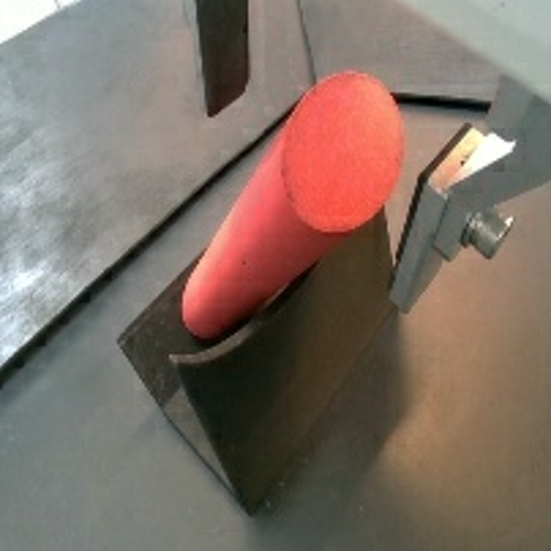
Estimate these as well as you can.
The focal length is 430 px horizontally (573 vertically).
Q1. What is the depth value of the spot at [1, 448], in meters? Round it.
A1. Its depth is about 0.28 m.

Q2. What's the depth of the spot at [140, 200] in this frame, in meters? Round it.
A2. I'd say 0.38 m.

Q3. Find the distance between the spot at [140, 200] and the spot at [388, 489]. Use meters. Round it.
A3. approx 0.29 m

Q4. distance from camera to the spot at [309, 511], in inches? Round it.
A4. Maybe 7 in.

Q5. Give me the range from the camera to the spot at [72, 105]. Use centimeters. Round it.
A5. Looks like 39 cm.

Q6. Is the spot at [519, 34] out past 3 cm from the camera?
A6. yes

